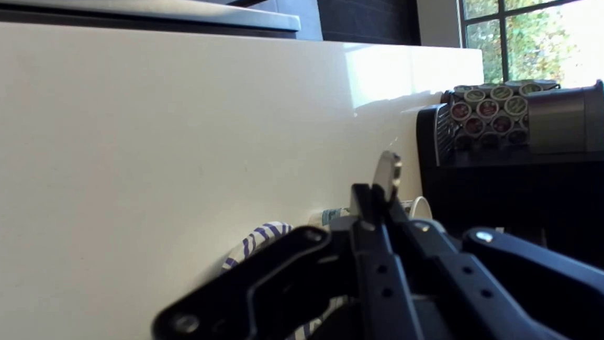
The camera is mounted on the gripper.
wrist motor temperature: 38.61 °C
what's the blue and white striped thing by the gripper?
It looks like a striped cloth, though the gripper hides part of it.
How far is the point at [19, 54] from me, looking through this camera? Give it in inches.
7.2 in
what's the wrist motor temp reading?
The wrist motor temperature reads 38.61 °C.
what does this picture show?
A robot gripper working over a shiny white kitchen counter near a sunny window.
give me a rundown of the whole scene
A black gripper reaches over a glossy white countertop, with a blue and white striped item partly hidden behind it. On the right there's a black appliance-like object and a rack of round-ended pods or capsules. A bright window with greenery outside is at the top right.
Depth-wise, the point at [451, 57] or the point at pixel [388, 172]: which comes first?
The point at pixel [388, 172]
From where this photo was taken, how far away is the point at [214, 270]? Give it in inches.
11.4 in
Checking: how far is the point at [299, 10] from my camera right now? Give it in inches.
79.1 in
